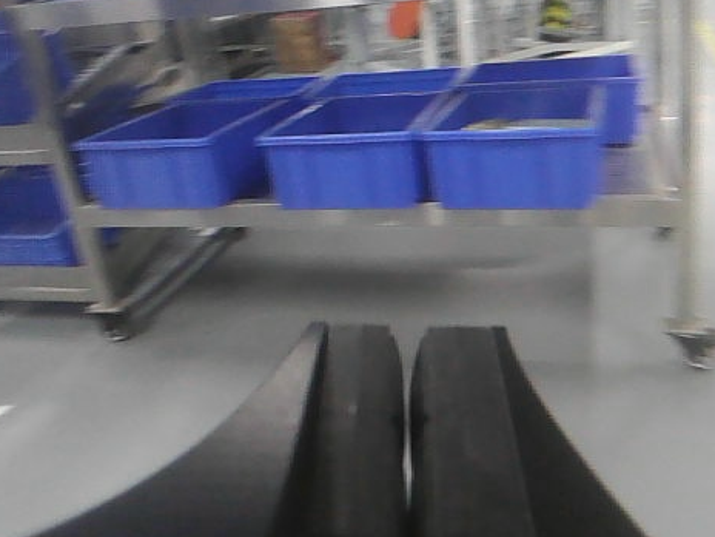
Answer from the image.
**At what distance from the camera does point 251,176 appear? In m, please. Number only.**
1.88

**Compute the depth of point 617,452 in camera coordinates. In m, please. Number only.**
1.52

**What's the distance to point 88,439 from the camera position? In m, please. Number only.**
1.83

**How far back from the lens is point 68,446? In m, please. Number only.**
1.81

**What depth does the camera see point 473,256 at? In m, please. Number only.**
2.29

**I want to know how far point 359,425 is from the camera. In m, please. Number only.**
0.09

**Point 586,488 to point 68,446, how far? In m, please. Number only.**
1.90

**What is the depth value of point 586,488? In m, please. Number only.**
0.08

